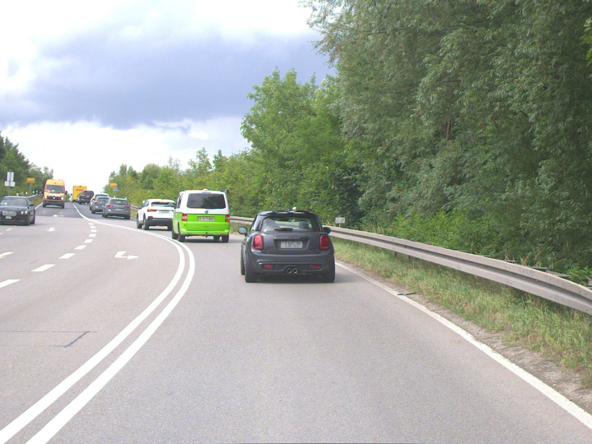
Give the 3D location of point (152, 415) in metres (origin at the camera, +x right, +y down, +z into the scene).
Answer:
(-1.04, 1.39, 9.19)

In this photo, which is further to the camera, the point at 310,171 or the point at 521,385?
the point at 310,171

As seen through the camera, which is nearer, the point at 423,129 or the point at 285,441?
the point at 285,441

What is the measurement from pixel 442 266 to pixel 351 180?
1043 inches

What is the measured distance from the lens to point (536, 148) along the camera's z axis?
22.6 metres

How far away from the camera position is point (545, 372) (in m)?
11.5

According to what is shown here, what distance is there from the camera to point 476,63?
22037 millimetres

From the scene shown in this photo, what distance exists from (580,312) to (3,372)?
647 centimetres

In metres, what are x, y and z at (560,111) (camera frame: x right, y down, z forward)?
(4.11, -1.70, 19.60)

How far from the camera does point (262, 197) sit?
68.4 metres

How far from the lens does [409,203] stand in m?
41.2

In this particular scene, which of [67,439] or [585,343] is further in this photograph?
[585,343]

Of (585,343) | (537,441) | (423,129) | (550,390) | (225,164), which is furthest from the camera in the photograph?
(225,164)

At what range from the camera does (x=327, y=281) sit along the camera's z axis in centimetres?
2575

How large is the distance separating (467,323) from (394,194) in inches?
1126

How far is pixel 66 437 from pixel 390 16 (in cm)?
1778

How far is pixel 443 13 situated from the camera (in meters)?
22.5

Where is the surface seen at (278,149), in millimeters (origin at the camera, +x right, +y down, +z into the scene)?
(-829, -3405, 59812)

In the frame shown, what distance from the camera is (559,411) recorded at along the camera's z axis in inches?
365

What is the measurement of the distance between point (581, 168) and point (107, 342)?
32.7 ft

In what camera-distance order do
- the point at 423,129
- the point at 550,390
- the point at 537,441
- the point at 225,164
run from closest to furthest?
the point at 537,441 → the point at 550,390 → the point at 423,129 → the point at 225,164

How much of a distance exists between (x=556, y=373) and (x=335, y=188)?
42.7m

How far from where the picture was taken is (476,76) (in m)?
22.4
